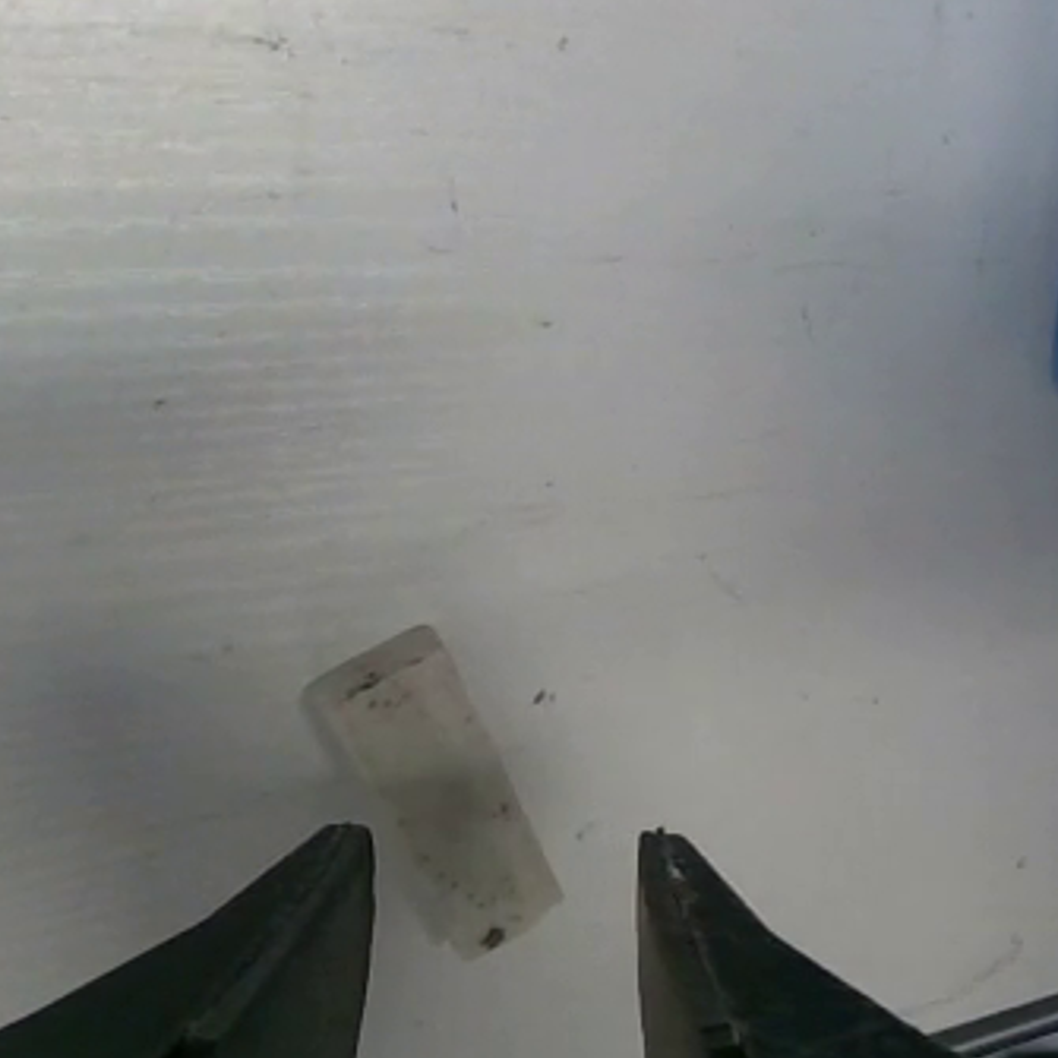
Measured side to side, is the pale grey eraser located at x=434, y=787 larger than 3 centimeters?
no
